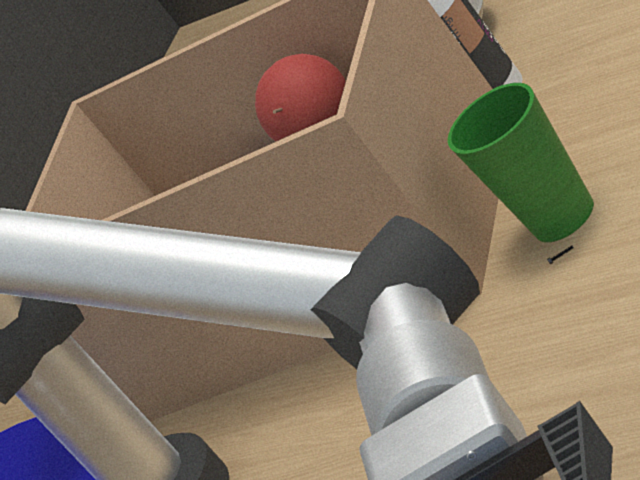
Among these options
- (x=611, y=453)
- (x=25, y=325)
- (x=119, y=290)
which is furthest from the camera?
(x=25, y=325)

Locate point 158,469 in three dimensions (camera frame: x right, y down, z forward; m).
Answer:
(-0.109, 0.155, 1.497)

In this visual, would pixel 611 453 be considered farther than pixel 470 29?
No

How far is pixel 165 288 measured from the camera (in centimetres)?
131.4

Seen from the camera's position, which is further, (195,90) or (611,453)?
(195,90)

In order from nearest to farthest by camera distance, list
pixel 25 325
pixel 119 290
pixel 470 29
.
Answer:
pixel 119 290 < pixel 25 325 < pixel 470 29

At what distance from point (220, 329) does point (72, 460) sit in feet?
0.567

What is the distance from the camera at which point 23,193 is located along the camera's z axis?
194.9cm

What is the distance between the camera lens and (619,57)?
1634 millimetres

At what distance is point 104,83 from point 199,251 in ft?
2.567

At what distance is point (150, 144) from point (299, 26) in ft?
0.573

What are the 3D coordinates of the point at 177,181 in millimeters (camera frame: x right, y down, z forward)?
(-113, -46, 1754)

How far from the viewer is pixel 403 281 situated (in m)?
1.264

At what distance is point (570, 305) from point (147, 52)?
0.793 metres

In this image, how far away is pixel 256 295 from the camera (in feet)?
4.250

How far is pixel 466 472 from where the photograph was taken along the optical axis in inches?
44.58

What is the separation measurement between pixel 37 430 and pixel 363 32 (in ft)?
1.424

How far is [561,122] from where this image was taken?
1.616 meters

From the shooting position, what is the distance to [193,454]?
1.514m

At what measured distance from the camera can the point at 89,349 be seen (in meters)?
1.616

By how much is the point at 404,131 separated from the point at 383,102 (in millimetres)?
26

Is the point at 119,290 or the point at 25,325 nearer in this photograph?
the point at 119,290

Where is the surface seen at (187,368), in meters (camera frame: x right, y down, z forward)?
(-0.096, 0.093, 1.611)
